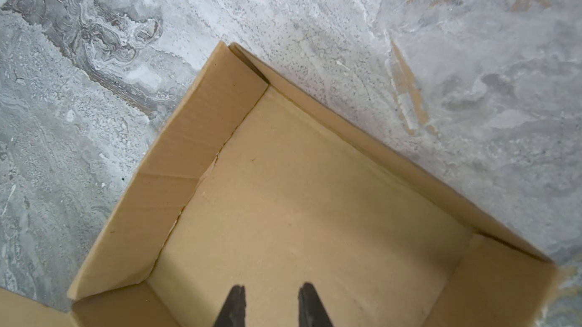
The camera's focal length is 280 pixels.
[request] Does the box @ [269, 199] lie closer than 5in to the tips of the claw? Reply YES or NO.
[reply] YES
